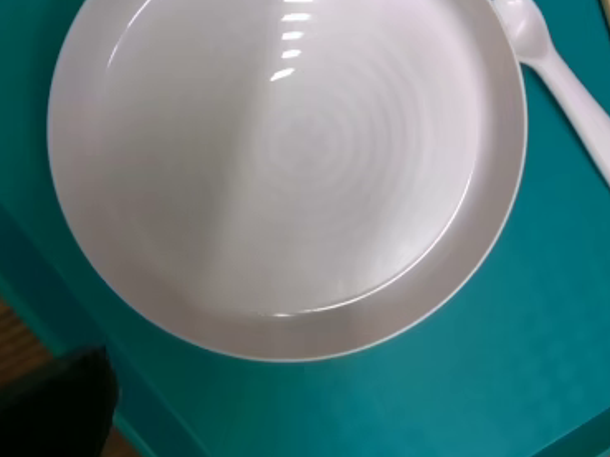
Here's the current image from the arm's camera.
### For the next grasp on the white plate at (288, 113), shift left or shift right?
left

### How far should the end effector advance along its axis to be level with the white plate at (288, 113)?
The white plate at (288, 113) is 5.6 inches ahead.

